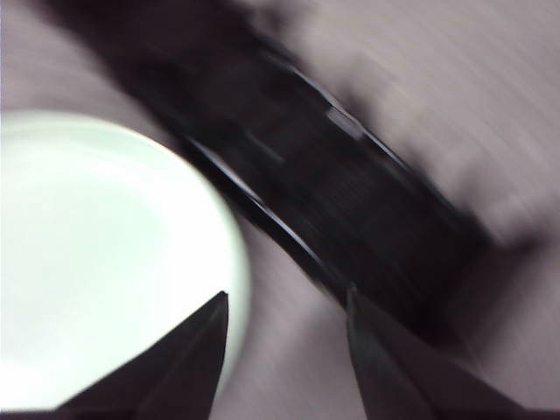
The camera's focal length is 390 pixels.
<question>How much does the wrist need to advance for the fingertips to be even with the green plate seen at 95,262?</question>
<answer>10.6 centimetres</answer>
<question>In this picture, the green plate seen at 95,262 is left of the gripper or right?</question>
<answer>Left</answer>
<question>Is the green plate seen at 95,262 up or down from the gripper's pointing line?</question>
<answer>Down</answer>
